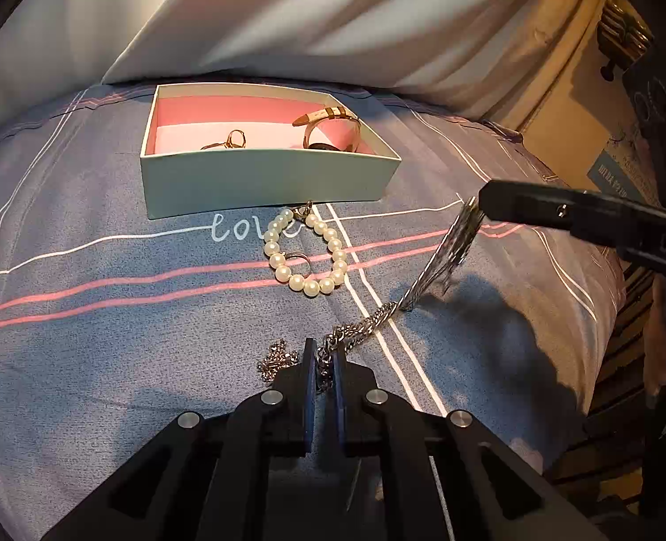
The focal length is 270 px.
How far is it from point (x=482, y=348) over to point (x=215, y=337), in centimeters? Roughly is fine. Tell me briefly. Between point (x=482, y=348) and point (x=215, y=337), the distance is 17 cm.
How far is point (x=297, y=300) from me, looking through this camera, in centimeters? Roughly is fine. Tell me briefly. Point (x=297, y=300) lies at roughly 16 cm from the camera.
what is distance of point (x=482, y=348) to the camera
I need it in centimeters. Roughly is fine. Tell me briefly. The scene depth at point (x=482, y=348) is 17 cm.
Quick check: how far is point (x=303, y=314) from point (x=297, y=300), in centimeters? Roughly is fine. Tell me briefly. The straight-line distance between point (x=303, y=314) and point (x=297, y=300) is 1 cm.
